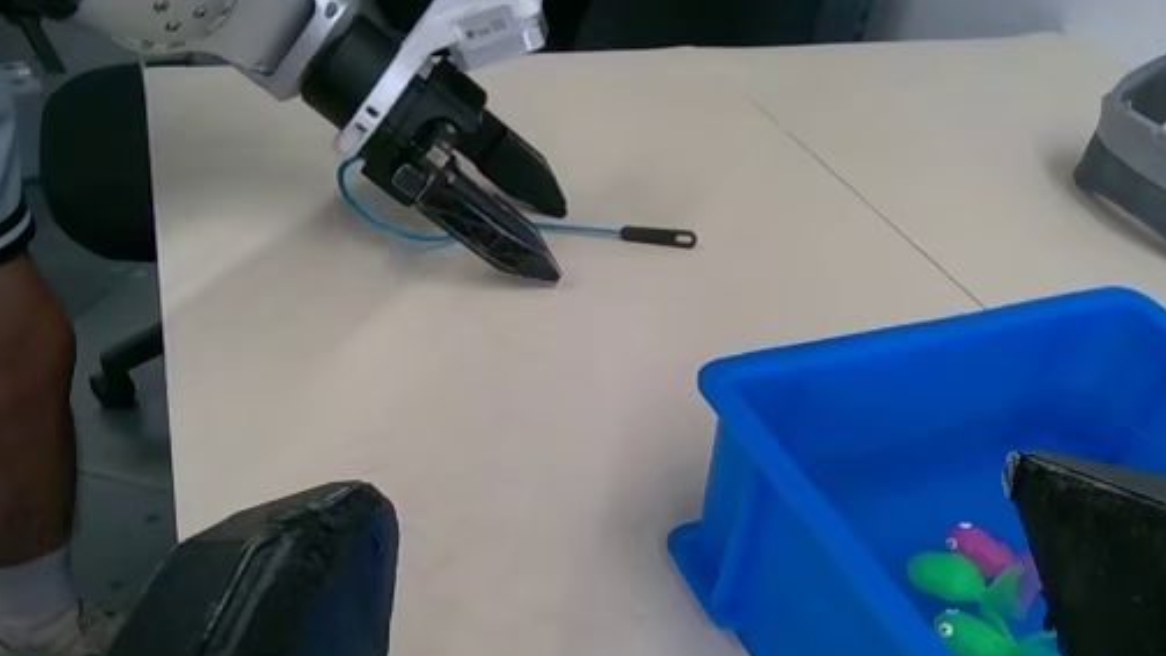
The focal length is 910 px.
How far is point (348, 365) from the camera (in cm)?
36.9
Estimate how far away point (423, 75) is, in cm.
37.7
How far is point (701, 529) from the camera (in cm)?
29.4
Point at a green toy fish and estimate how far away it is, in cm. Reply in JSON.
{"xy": [946, 578], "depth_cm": 29.1}
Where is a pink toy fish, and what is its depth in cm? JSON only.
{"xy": [967, 538], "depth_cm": 30.3}
